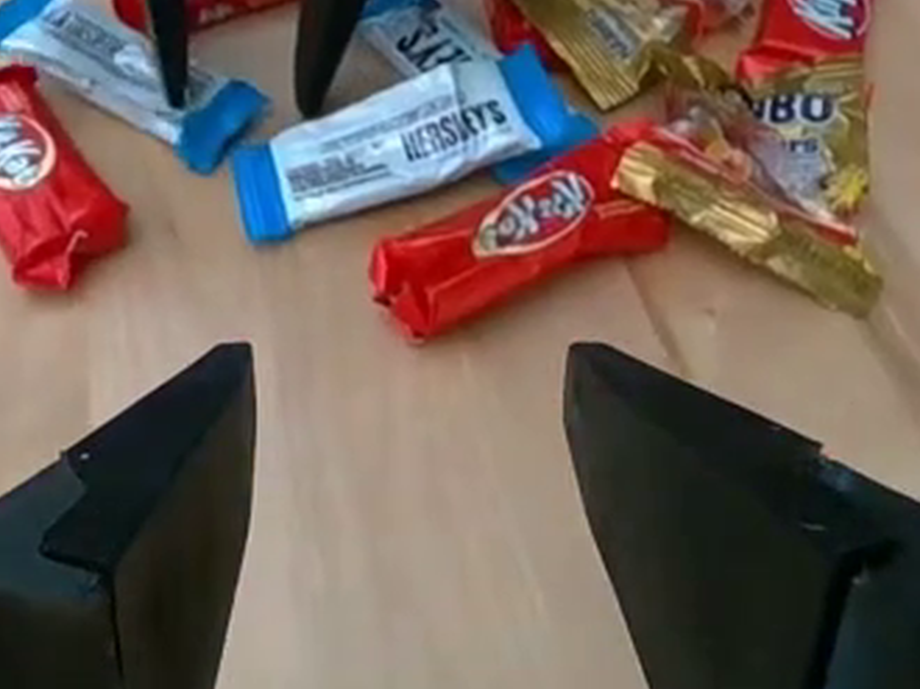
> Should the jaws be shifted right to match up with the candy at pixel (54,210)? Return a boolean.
False
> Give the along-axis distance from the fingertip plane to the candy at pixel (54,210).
Something like 13.6 centimetres.
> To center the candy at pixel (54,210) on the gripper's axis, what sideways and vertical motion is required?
The gripper should go 8.5 centimetres left and 2.0 centimetres down.
